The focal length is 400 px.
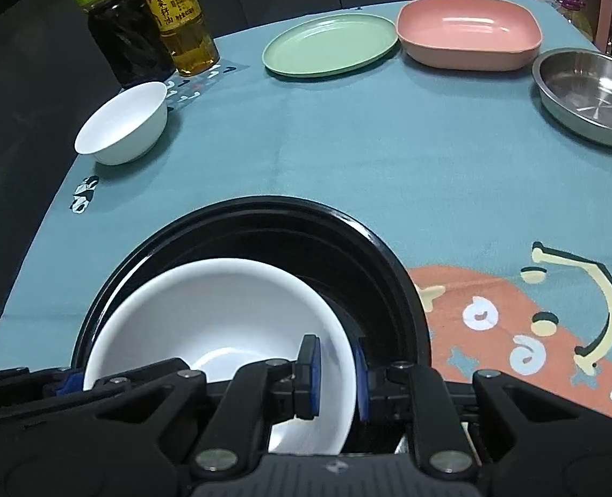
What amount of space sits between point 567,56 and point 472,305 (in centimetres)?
25.5

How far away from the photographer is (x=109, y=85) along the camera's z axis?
0.623 metres

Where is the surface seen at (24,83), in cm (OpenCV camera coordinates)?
(-40.2, -23.1, 42.6)

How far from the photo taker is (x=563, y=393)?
15.1 centimetres

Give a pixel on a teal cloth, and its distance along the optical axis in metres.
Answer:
(330, 149), 0.288 metres

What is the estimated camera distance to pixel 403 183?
0.823ft

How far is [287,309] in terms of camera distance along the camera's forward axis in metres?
0.153

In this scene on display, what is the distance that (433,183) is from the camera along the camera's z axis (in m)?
0.245

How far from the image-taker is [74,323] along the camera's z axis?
0.254 metres

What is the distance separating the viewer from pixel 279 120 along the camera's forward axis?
1.074 ft

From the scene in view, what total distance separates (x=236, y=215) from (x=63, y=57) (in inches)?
21.79

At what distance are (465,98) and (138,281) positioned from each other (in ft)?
0.892

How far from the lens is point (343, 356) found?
0.121 meters

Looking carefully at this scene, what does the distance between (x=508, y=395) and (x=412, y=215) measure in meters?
0.167

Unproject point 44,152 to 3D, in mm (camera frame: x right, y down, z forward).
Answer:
(-379, -137, 475)

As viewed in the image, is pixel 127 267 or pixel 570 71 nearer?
pixel 127 267

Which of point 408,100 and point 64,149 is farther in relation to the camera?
point 64,149

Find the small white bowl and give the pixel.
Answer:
(122,125)

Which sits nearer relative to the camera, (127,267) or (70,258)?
(127,267)

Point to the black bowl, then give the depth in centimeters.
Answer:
[372,263], 15.2 centimeters
